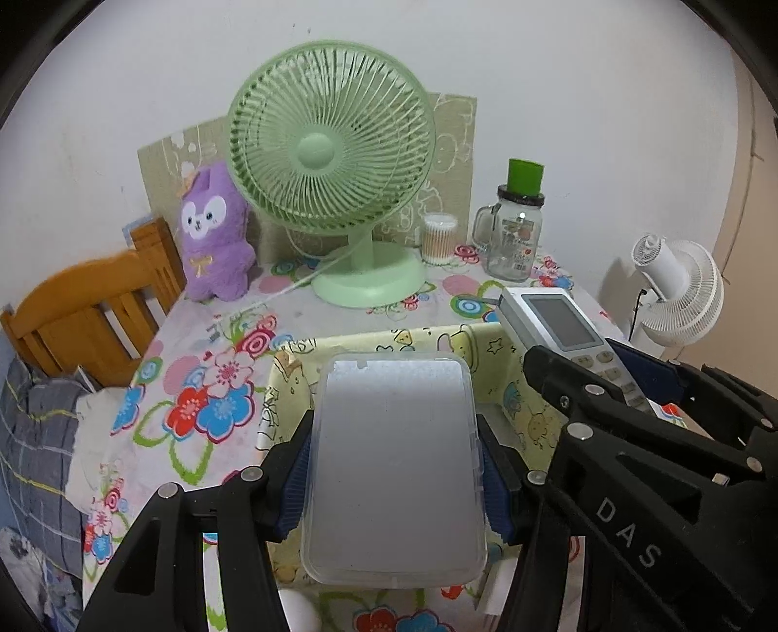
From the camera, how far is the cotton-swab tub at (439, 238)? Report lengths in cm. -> 44.2 centimeters
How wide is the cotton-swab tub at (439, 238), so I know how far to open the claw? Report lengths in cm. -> 5.6 centimeters
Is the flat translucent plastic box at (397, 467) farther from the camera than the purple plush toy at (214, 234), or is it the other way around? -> the purple plush toy
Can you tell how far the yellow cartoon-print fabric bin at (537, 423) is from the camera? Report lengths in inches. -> 7.8 inches
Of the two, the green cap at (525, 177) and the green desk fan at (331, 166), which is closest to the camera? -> the green desk fan
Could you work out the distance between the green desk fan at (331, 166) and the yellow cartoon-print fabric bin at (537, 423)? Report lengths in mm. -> 273 millimeters
